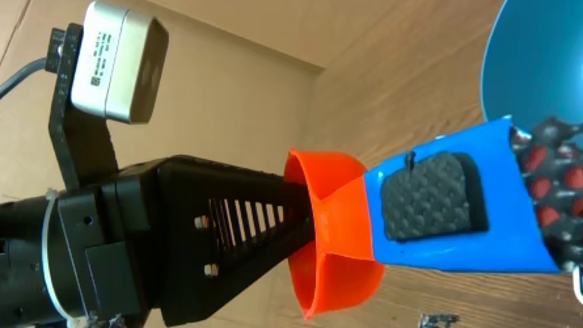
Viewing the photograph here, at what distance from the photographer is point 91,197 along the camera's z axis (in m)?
0.14

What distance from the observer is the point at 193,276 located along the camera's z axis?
16.9cm

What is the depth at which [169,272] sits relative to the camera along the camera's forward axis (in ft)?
0.55

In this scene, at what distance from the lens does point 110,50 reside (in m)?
0.15

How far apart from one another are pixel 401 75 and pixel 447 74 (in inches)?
4.49

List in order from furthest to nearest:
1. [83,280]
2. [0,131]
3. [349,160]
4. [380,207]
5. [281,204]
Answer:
[0,131]
[281,204]
[349,160]
[83,280]
[380,207]

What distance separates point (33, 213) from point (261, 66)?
87.4cm

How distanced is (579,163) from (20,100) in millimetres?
981

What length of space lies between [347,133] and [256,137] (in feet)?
0.94

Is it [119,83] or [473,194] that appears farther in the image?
[119,83]

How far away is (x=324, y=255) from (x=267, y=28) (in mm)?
776

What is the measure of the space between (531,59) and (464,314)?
0.23 m

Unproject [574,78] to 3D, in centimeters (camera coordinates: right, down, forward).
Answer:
(19.3, -5.8, 30.1)

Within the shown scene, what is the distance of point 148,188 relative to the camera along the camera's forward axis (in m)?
0.15

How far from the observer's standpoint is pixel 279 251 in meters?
0.18

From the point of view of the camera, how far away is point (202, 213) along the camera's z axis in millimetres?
171

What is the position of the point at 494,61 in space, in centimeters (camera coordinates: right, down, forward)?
(14.0, -7.1, 30.4)

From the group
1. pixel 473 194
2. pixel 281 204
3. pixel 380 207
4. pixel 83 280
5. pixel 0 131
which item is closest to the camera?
pixel 473 194

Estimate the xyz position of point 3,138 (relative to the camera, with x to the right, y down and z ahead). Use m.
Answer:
(-0.571, -0.051, 0.818)

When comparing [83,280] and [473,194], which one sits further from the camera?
[83,280]

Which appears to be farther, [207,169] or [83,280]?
[207,169]

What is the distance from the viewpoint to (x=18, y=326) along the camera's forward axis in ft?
0.55

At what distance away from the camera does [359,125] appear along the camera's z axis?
0.73 metres
